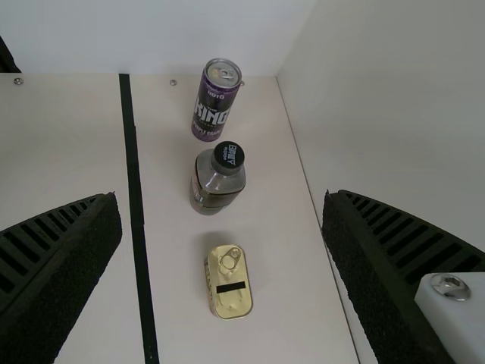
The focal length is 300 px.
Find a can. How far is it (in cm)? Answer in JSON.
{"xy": [221, 75], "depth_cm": 42.2}
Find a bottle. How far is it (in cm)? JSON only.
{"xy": [217, 181], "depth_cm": 38.0}
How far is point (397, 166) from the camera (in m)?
0.380
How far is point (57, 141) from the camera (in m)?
0.475
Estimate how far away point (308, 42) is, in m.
0.534
